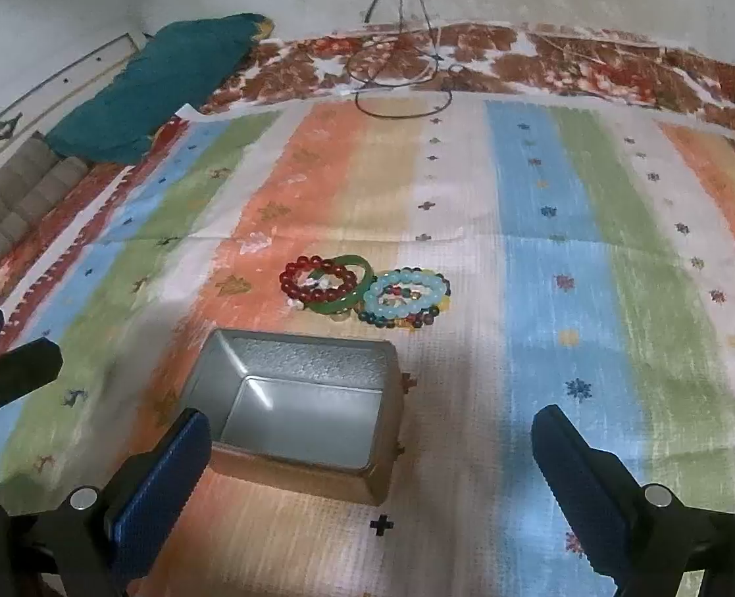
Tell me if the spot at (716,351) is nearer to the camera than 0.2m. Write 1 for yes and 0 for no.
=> 0
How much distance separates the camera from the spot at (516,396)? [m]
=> The camera is 0.282m from the spot at (516,396).
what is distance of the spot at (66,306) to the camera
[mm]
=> The depth is 433mm.
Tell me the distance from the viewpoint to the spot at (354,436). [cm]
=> Looks like 28.3cm.
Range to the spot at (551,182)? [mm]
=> I'd say 459mm.
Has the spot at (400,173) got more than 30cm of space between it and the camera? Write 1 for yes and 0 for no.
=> 1
